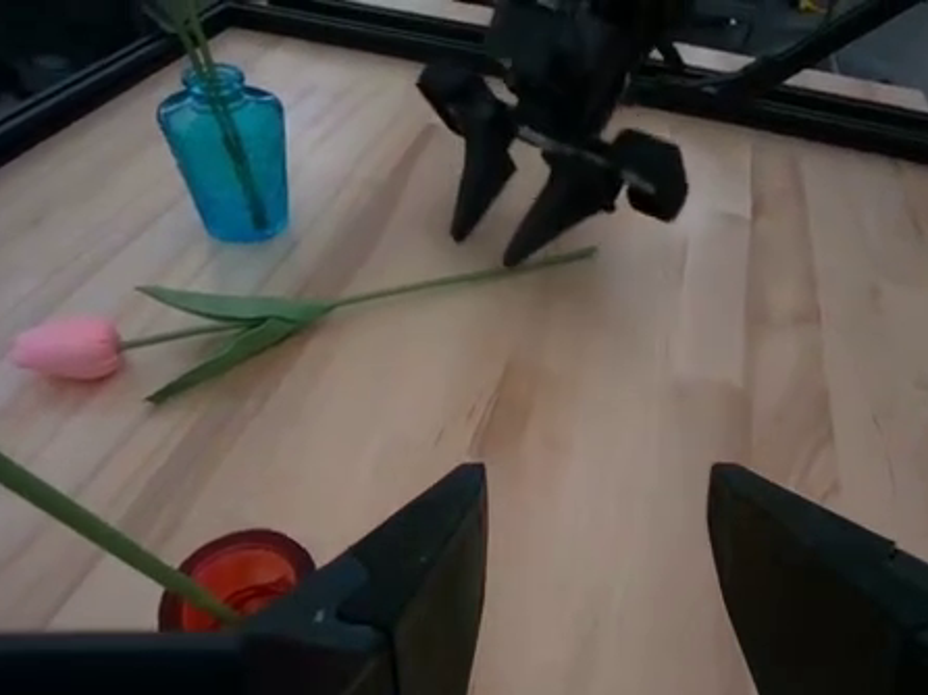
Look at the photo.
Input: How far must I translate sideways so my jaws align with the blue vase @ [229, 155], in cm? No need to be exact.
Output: 20 cm left, approximately.
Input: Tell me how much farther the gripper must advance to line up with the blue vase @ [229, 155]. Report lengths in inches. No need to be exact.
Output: 13 in ahead.
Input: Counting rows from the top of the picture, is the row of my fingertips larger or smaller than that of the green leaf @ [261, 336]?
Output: The row number is larger for the fingertips.
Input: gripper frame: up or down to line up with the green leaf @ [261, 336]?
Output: It's down in the gripper's frame.
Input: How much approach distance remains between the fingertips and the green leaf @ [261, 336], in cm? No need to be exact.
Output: Roughly 26 cm.
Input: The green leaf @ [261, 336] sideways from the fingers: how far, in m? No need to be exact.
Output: Looks like 0.17 m left.
